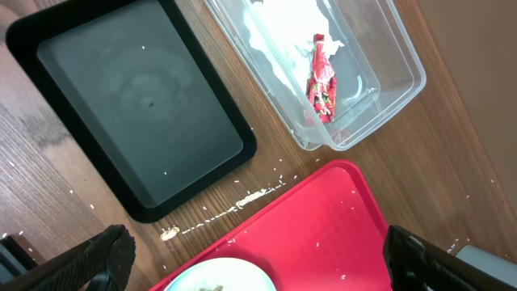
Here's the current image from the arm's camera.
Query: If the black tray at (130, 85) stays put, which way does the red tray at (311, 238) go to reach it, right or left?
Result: left
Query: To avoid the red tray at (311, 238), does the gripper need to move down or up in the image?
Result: up
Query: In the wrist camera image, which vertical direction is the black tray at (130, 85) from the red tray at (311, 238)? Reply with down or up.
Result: up
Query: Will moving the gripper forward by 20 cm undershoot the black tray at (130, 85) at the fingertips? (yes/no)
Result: yes
